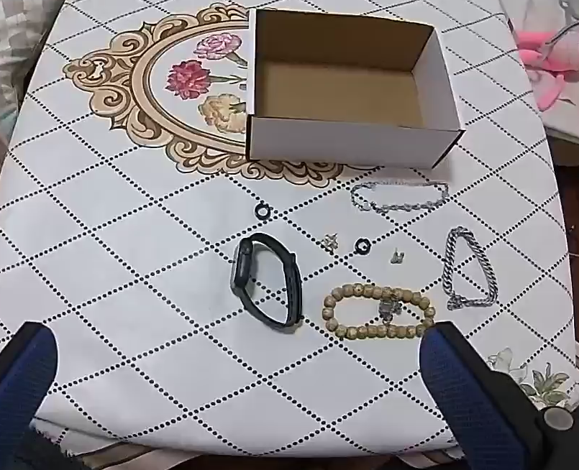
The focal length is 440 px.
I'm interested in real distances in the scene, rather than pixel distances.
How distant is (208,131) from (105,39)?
0.556 feet

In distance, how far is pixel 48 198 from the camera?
0.348m

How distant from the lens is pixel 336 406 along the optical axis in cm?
32.7

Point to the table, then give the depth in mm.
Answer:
(160, 354), 323 mm

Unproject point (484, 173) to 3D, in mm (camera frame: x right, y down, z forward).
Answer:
(196, -57, 408)

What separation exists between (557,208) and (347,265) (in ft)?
0.803

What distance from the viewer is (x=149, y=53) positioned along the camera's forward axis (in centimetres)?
40.7

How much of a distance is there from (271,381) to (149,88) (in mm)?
290

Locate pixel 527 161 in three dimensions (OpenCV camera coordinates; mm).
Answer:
(257, -72, 419)

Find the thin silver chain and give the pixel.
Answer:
(398, 196)

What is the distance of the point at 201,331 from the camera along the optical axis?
333mm

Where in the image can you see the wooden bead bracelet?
(378, 314)

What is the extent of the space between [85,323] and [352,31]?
35.0cm

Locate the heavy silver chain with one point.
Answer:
(469,268)

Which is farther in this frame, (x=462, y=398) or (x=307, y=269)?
(x=307, y=269)

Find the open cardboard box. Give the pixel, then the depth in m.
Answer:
[347, 131], 0.335 m

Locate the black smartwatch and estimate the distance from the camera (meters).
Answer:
[267, 279], 0.352 meters

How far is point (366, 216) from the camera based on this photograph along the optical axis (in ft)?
1.243

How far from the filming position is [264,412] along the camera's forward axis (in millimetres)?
320

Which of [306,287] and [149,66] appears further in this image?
[149,66]

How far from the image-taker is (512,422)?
74mm

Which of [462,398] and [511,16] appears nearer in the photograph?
[462,398]

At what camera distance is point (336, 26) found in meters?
0.373
